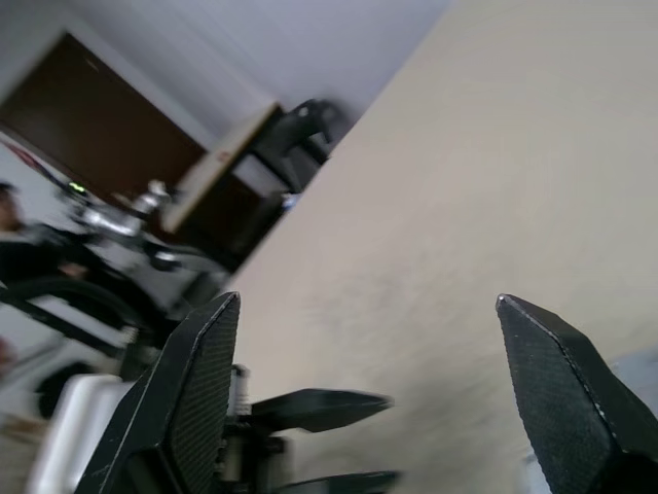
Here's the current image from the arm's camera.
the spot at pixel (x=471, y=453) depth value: 20.3 centimeters
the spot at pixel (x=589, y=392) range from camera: 6.7 centimeters
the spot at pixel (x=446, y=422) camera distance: 22.3 centimeters
